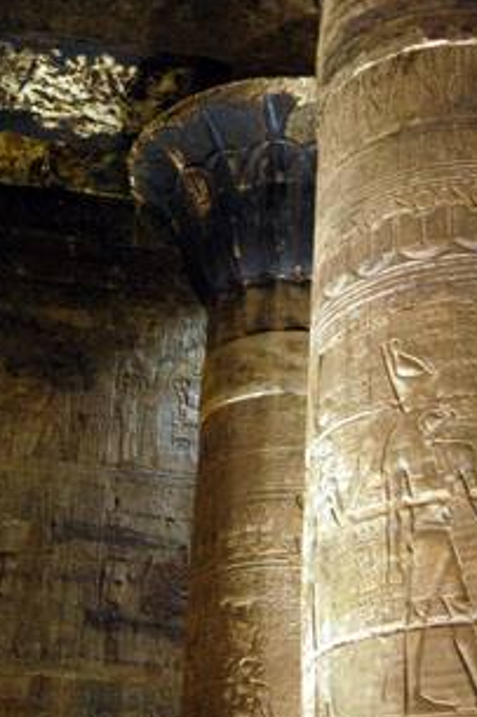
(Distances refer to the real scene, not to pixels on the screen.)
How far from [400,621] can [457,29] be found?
1.97m

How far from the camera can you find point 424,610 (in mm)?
3646

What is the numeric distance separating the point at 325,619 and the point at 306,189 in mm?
4565

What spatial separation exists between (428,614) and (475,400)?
573 millimetres

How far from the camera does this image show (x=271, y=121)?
8133 millimetres

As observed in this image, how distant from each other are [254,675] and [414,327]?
357cm

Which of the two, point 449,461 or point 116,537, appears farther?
point 116,537

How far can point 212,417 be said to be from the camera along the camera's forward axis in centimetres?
815

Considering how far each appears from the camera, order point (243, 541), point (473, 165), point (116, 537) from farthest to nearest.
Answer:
point (116, 537) → point (243, 541) → point (473, 165)

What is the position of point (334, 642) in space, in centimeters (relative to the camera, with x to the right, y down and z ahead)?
(24, 72, 386)

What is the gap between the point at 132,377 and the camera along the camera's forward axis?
1018cm

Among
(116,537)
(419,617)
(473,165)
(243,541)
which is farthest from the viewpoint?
(116,537)

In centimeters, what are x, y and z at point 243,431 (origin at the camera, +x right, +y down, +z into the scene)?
(2, 38, 788)

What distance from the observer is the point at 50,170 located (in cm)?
1023

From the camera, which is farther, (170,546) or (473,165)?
(170,546)

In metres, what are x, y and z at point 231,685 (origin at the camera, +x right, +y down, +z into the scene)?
(-0.03, 1.55, 7.27)

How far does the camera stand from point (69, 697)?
920 cm

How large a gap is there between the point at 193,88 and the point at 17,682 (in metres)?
3.71

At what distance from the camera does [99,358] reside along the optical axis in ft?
33.4

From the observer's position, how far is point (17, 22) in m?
8.28

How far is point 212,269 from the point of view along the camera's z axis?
8462mm

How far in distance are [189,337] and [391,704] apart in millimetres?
6938

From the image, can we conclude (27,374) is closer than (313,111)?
No
